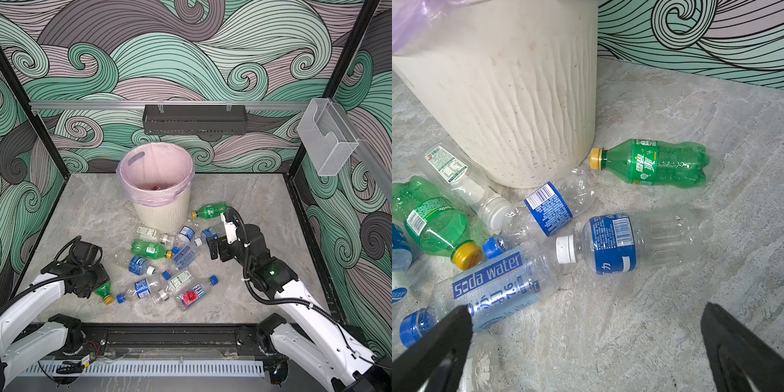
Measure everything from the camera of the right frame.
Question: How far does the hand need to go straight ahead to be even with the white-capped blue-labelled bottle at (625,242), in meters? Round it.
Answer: ~0.14 m

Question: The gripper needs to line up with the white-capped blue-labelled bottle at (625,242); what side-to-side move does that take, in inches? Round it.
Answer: 2 in right

